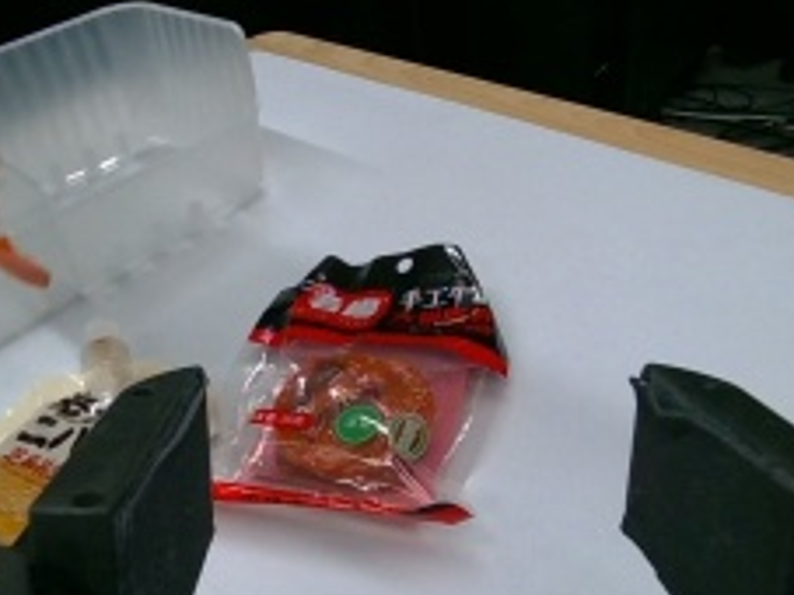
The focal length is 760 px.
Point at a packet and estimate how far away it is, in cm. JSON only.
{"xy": [376, 365], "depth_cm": 30.2}
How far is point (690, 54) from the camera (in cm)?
188.0
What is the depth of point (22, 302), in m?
0.376
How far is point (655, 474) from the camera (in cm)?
9.3
